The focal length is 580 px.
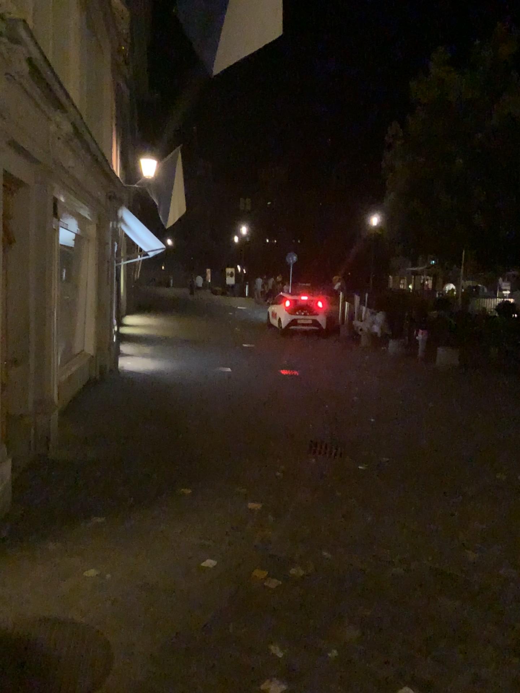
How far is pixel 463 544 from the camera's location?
3758mm

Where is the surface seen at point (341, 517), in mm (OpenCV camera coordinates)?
(594, 1286, 4168)

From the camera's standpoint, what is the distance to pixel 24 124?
4.20m

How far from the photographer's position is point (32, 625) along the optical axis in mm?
2637

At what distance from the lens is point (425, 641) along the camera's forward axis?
2674 mm

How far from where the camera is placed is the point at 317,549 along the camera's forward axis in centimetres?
361

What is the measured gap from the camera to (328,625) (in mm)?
2771

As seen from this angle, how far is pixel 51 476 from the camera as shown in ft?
15.4

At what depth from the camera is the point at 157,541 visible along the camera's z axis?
359 centimetres

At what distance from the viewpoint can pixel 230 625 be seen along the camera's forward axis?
273cm

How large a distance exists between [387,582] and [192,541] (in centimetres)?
121

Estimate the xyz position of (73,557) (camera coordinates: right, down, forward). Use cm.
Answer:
(-106, 125, 331)

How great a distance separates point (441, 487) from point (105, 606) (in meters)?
3.09

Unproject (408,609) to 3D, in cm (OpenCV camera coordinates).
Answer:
(76, 137, 294)
